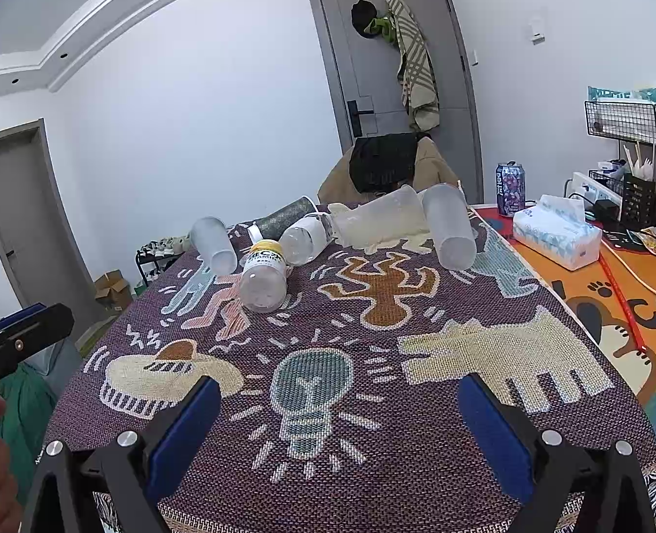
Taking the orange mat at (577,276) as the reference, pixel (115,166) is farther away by 156.1 cm.
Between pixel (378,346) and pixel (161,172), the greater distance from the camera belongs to pixel (161,172).
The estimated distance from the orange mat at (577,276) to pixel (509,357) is 22.2 cm.
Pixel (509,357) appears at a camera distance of 23.0 cm.
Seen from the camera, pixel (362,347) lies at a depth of 29.5 cm.
